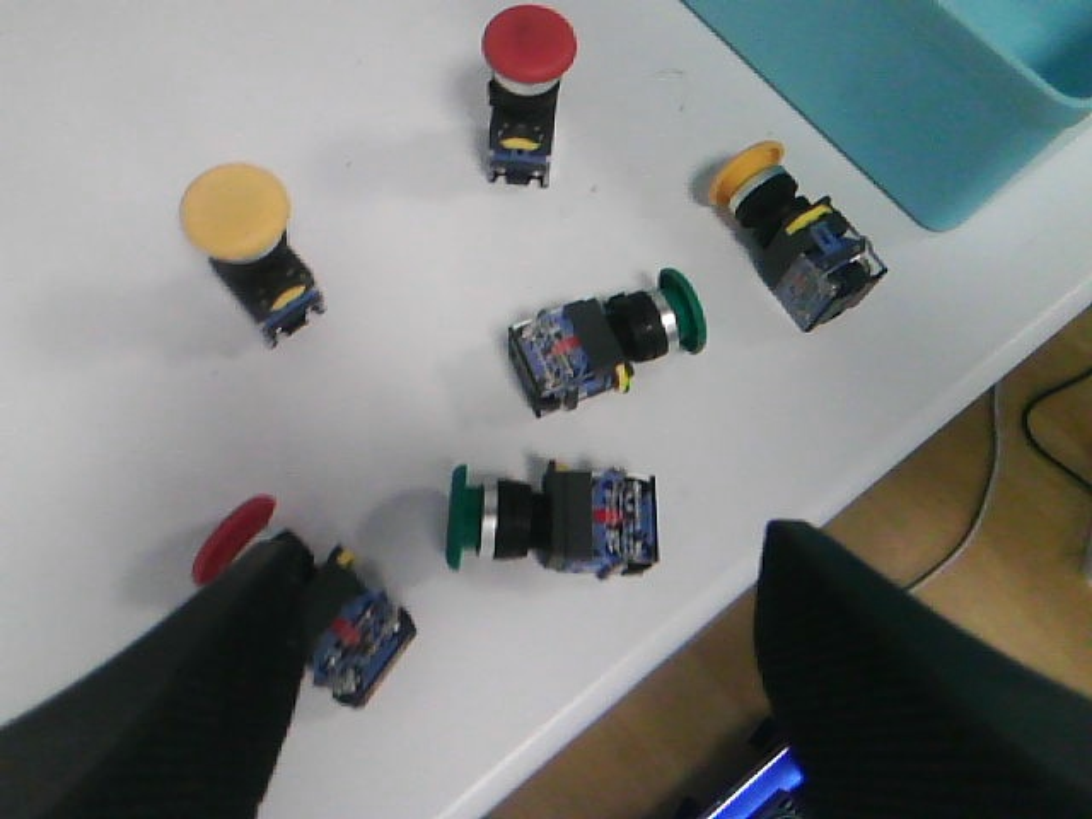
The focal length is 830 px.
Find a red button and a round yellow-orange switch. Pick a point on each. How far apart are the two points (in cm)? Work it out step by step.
Red button: pixel (529, 43), depth ≈ 34.5 cm
Round yellow-orange switch: pixel (236, 209), depth ≈ 30.4 cm
Difference across the image ≈ 13.0 cm
Depth difference = 34.5 − 30.4 = 4.1 cm
Distance = √(difference across the image² + depth difference²) = √(13.0² + 4.1²) = 13.6 cm
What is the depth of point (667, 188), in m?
0.400
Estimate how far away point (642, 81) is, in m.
0.427
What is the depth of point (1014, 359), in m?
0.370
